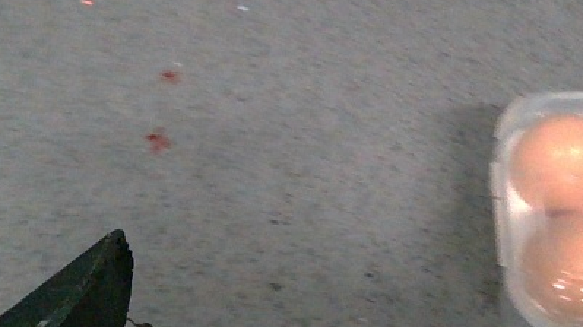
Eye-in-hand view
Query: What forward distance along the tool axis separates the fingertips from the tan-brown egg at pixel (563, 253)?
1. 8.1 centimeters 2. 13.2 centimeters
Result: 1.
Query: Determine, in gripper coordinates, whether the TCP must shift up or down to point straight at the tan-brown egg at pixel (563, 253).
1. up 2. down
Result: 2.
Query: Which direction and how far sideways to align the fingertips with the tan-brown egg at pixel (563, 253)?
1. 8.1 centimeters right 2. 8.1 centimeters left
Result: 1.
